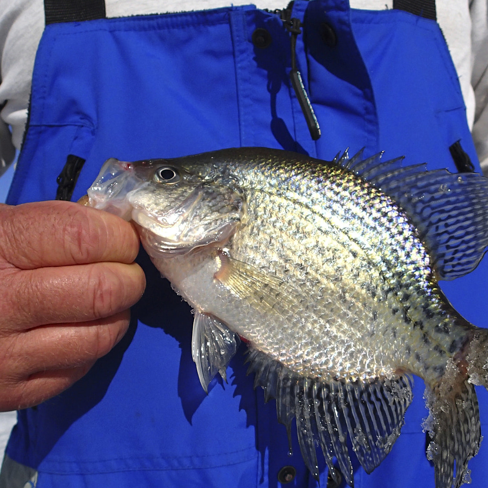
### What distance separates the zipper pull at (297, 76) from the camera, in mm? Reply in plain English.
The depth of the zipper pull at (297, 76) is 271 millimetres.

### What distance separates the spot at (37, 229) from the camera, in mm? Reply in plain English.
The depth of the spot at (37, 229) is 210 millimetres.

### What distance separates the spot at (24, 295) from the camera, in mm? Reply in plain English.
The depth of the spot at (24, 295) is 210 millimetres.

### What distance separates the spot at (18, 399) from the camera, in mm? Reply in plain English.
The depth of the spot at (18, 399) is 228 millimetres.

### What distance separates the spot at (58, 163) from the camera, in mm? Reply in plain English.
The depth of the spot at (58, 163) is 281 millimetres.

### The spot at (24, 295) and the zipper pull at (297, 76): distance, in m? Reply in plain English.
Measured in 3D, the distance from the spot at (24, 295) to the zipper pull at (297, 76) is 0.169 metres.

